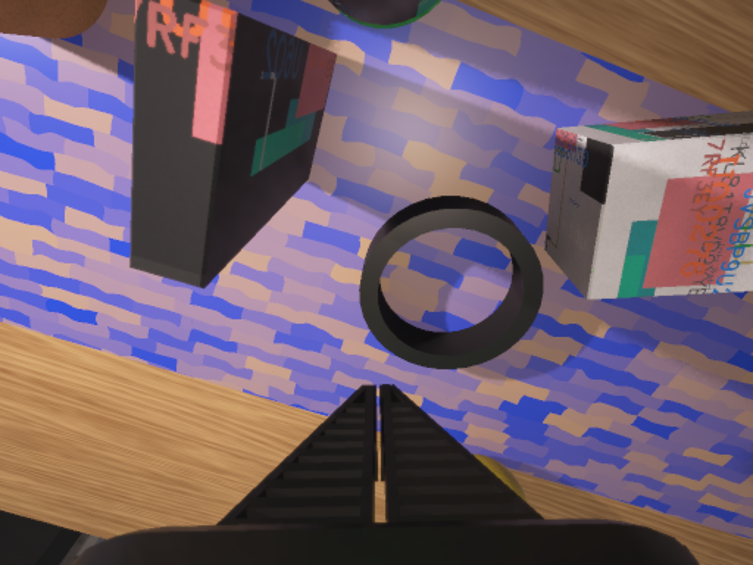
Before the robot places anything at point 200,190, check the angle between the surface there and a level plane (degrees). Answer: 0 deg
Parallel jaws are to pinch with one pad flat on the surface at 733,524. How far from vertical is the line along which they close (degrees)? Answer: 0 deg
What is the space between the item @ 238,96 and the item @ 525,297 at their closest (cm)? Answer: 5 centimeters
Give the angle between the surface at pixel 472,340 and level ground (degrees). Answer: 90 deg
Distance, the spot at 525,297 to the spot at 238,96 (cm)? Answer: 17 centimeters
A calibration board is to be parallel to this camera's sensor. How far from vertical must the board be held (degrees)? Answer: 63 deg
